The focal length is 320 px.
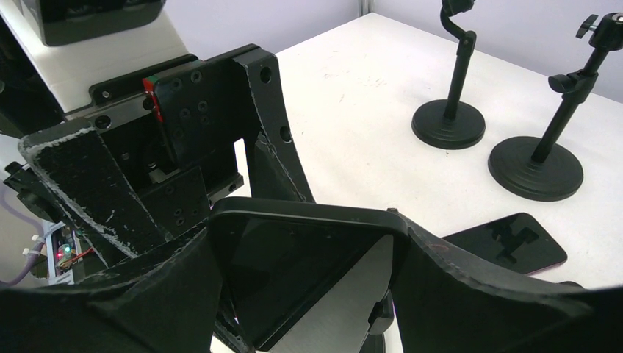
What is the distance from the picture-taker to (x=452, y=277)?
0.257 feet

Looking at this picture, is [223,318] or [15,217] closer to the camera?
[223,318]

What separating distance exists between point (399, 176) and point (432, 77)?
0.907 feet

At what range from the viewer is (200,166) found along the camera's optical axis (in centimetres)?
15.0

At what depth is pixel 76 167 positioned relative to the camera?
10.5 cm

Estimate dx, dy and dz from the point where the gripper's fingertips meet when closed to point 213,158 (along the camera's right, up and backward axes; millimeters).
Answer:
(-47, 28, -4)

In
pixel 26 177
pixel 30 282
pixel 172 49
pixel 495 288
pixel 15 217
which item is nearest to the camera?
pixel 495 288

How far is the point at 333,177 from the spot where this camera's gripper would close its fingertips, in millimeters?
330

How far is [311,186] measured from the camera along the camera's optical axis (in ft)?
1.55

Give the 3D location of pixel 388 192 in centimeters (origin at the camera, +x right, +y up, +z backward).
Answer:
(10.7, -1.8, -44.6)

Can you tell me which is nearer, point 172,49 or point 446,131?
point 172,49

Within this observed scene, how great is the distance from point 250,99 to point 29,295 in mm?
118

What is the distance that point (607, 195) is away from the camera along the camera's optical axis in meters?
0.40

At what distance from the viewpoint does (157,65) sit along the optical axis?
13.7 centimetres

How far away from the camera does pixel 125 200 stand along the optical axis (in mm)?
117

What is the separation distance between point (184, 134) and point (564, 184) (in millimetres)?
466

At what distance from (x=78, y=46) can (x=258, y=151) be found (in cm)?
8.3

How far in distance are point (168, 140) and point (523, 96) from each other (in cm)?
61.3

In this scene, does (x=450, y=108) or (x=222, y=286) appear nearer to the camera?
(x=222, y=286)

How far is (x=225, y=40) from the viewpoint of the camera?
2.408ft

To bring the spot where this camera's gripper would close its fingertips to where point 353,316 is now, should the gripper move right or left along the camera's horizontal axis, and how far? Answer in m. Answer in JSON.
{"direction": "right", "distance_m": 0.018}

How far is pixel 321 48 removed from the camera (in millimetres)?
763

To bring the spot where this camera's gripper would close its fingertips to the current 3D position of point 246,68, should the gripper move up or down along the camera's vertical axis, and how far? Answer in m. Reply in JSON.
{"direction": "up", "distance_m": 0.066}

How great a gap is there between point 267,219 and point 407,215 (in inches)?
13.54

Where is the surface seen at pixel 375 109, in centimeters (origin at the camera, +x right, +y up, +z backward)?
(11.4, 12.6, -57.5)

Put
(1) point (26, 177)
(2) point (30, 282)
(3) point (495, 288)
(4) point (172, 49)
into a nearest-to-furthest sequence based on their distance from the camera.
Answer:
(3) point (495, 288) → (4) point (172, 49) → (1) point (26, 177) → (2) point (30, 282)

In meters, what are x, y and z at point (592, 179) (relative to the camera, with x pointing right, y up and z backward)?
(0.375, -0.001, -0.420)
